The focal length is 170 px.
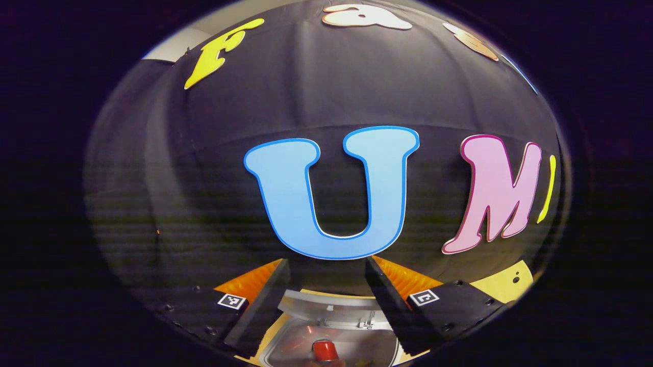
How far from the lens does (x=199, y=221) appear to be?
1.361 ft

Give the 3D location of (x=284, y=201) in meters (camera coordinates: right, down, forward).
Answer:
(-0.089, 0.032, 0.330)

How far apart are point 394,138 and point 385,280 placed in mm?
237

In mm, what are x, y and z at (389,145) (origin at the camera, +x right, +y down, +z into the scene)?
(105, -81, 252)

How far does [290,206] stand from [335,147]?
0.533 feet

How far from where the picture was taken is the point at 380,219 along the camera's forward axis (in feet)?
0.949

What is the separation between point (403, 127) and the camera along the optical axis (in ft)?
0.782

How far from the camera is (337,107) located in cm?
25.8

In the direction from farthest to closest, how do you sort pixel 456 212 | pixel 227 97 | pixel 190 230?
pixel 190 230, pixel 227 97, pixel 456 212

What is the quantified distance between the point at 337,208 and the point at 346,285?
0.286 meters

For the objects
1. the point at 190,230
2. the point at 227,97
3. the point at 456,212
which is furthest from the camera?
the point at 190,230

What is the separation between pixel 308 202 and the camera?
31.6 cm

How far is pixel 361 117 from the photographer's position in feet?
0.831

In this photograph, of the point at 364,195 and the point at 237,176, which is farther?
the point at 237,176

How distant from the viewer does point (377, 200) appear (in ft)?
0.925

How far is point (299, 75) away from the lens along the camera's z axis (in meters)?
0.253

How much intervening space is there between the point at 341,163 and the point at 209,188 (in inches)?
15.00

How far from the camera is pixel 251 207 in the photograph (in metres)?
0.364

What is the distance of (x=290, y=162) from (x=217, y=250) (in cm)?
46.6

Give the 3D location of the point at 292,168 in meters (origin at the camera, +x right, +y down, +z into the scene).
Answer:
(-0.066, -0.042, 0.304)

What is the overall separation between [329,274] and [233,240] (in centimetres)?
31.2

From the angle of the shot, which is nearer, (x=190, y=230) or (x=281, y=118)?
(x=281, y=118)

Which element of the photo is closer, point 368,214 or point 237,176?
point 368,214
